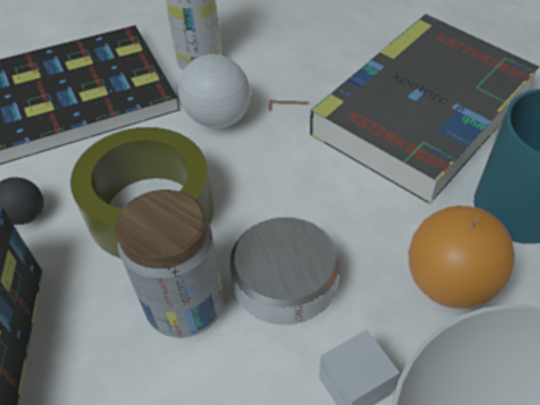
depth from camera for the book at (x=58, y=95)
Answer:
Depth: 60.3 centimeters.
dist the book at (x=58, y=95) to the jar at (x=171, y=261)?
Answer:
I get 30.4 centimeters.
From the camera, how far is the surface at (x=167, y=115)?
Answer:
That's 60.8 centimeters.
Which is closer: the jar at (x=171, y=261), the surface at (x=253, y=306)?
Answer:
The jar at (x=171, y=261) is in front.
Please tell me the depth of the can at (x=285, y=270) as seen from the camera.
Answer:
Estimated at 44.3 centimeters.
